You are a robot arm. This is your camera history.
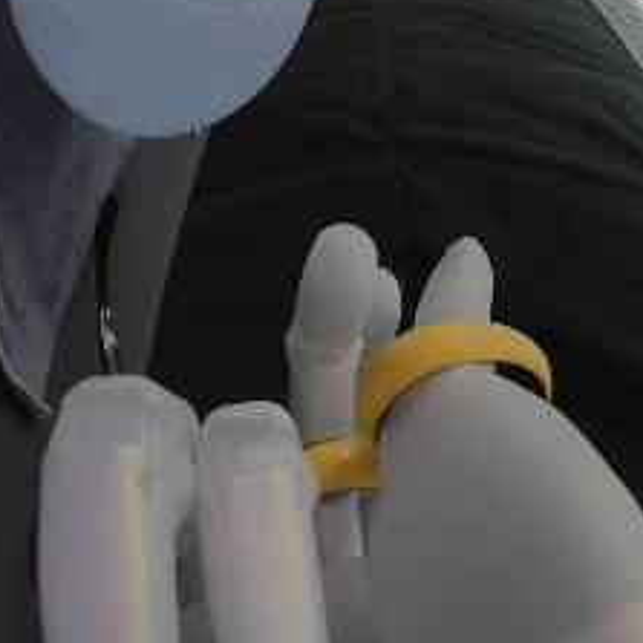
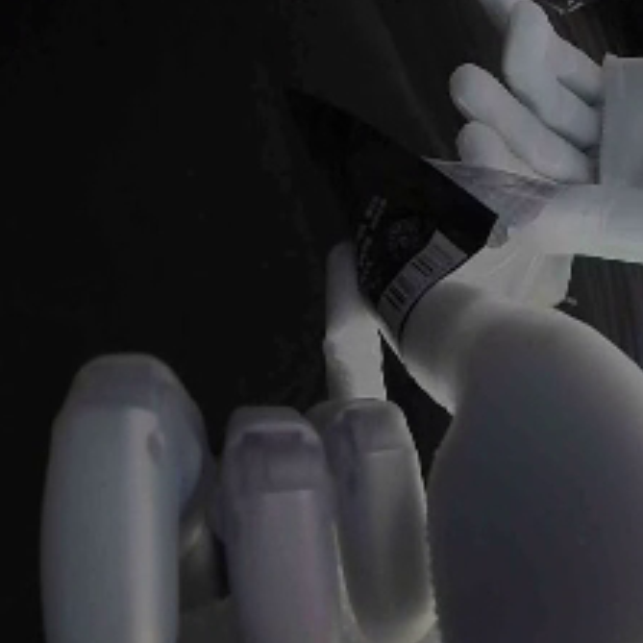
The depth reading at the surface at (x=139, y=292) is 47 centimeters.
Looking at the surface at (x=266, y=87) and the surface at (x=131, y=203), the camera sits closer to the surface at (x=131, y=203).
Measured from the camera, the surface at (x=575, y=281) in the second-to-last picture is 80 centimeters away.
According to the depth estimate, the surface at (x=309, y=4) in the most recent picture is 63 centimeters from the camera.
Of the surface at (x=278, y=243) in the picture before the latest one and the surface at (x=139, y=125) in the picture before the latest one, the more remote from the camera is the surface at (x=278, y=243) in the picture before the latest one.
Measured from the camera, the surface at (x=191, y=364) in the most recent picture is 49 centimeters away.
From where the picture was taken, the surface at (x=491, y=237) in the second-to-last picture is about 85 centimeters away.
